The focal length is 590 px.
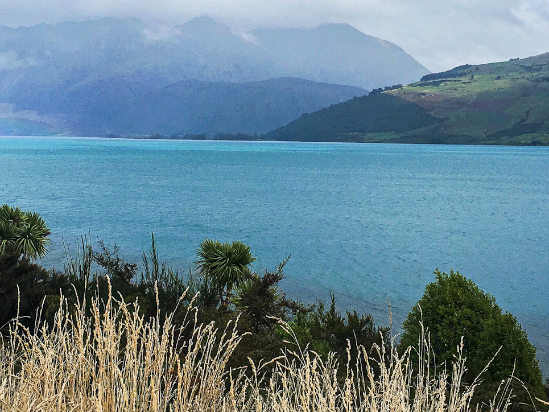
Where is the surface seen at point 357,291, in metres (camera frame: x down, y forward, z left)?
(2.71, 20.10, -2.73)

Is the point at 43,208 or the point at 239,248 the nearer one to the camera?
the point at 239,248

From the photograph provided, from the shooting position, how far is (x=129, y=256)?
23.2 m

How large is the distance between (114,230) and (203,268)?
1708 cm

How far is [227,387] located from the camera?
245 inches

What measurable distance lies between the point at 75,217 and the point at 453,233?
2210 cm

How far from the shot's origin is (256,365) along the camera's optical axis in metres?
6.93

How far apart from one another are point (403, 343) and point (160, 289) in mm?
4321

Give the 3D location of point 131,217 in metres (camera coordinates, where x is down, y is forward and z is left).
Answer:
(0.54, 35.25, 8.53)

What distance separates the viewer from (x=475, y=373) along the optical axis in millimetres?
7497

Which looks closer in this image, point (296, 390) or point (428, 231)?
point (296, 390)

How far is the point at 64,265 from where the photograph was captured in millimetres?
18888

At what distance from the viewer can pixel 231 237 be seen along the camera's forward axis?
30.0 m

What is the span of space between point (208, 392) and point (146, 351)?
598 millimetres

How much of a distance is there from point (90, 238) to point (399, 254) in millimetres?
13982

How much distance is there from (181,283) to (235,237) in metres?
18.6

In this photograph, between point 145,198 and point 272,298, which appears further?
point 145,198

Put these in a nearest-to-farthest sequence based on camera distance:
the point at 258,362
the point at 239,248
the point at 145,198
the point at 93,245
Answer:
the point at 258,362 → the point at 239,248 → the point at 93,245 → the point at 145,198

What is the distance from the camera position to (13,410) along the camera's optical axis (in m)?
3.20

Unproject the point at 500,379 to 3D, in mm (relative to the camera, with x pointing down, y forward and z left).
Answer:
(2029, 7496, -2717)

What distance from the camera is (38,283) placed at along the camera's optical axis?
33.0ft

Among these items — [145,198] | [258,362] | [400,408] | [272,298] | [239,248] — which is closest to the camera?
[400,408]

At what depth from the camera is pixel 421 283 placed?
21.8 m
